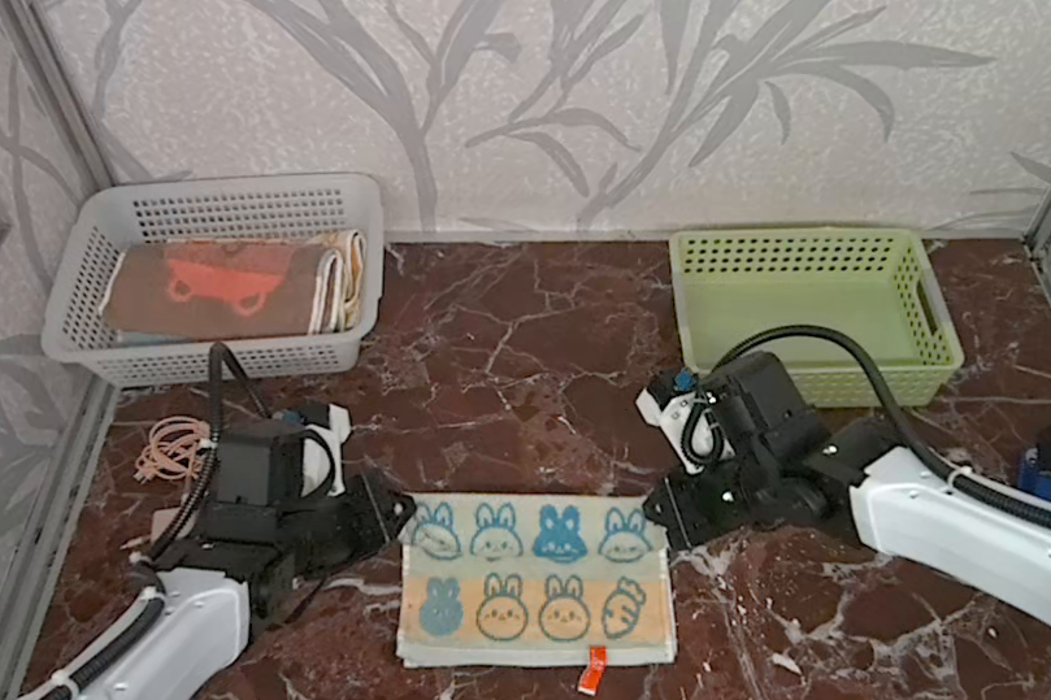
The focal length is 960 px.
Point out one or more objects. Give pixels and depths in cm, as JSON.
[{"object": "orange rabbit pattern towel", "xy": [341, 291], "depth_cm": 110.3}, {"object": "red orange towel in basket", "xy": [195, 288], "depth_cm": 110.8}]
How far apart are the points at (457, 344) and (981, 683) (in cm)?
64.7
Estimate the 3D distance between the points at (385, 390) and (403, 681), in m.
0.34
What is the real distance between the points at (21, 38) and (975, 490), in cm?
100.3
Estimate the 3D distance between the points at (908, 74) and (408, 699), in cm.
86.8
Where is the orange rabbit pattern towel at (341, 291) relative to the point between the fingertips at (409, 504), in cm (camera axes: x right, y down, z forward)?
-10.9, -20.8, 20.2
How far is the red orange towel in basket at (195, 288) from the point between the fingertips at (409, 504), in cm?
40.6
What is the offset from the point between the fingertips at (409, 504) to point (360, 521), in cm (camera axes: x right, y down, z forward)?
-2.7, -0.5, -10.0
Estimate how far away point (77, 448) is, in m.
1.09
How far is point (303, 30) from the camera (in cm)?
105.6
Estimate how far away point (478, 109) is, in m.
1.15
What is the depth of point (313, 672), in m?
0.89
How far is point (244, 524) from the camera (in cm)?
70.3
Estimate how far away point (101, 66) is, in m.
1.08
